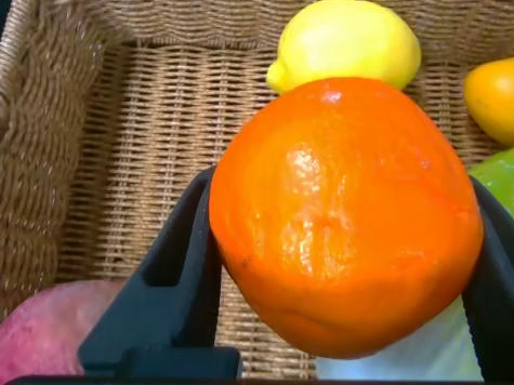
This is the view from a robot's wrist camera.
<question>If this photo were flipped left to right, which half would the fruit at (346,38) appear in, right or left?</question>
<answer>Left</answer>
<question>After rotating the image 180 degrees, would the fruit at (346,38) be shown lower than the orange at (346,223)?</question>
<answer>Yes</answer>
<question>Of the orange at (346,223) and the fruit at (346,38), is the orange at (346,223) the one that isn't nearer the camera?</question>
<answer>No</answer>
